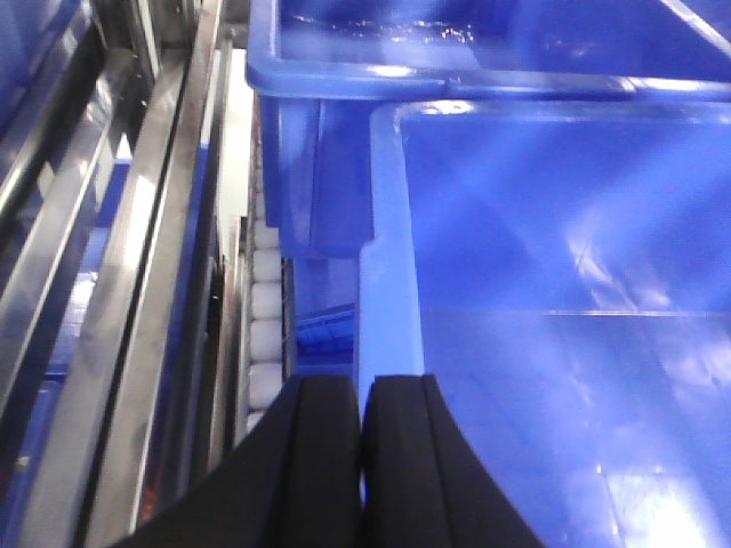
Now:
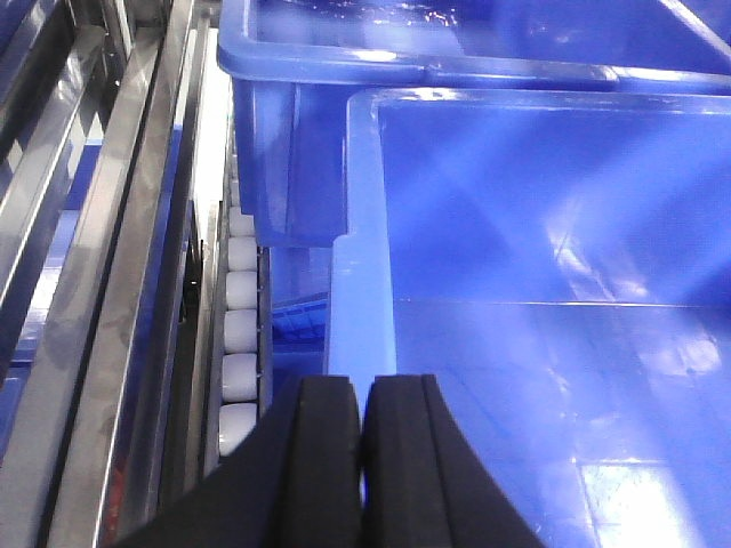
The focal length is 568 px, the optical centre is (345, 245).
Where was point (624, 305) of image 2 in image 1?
[646, 314]
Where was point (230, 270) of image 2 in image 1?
[255, 281]
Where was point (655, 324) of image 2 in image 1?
[677, 334]
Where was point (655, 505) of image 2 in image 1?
[680, 513]
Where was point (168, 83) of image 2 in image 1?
[194, 103]
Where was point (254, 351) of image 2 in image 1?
[279, 360]
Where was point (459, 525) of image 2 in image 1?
on the gripper
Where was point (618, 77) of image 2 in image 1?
[635, 87]
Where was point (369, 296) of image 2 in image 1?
[397, 301]
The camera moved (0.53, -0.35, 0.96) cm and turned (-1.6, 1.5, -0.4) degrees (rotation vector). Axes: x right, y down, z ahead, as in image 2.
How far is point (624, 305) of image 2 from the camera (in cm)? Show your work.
Match in image 1: (646, 314)
Lens distortion: small
With the camera's turn undone = (646, 314) rotated by (1.6, -1.5, 0.4) degrees = (626, 299)
Parallax in y = 299 − 305 = -6 px, too small to triangulate
Estimated depth ≈ 44.0 cm
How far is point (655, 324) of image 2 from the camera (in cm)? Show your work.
Match in image 1: (677, 334)
Lens distortion: small
With the camera's turn undone = (677, 334) rotated by (1.6, -1.5, 0.4) degrees = (656, 319)
Parallax in y = 319 − 324 = -5 px, too small to triangulate
Estimated depth ≈ 43.5 cm
